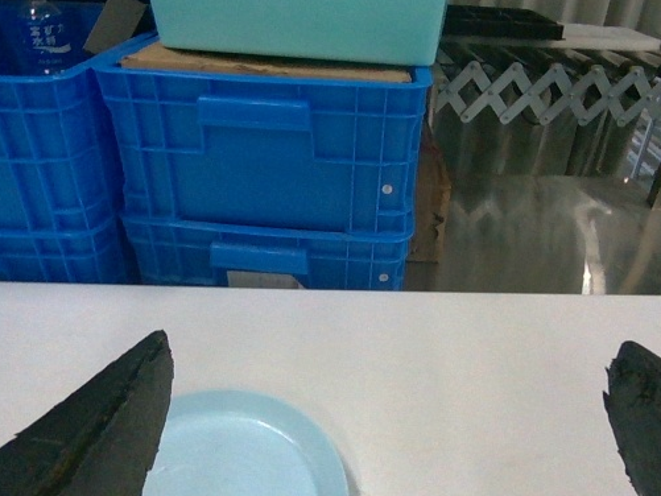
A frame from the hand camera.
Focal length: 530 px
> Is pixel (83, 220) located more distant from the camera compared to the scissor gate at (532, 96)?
no
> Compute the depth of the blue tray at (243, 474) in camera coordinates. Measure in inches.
Approximately 14.2in.
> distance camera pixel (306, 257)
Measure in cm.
Around 55.3cm.
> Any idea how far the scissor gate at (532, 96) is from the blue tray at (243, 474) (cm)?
Straight line: 128.8cm.
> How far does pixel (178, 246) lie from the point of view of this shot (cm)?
About 57.2cm from the camera.
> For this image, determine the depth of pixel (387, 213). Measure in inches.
I'd estimate 21.1in.
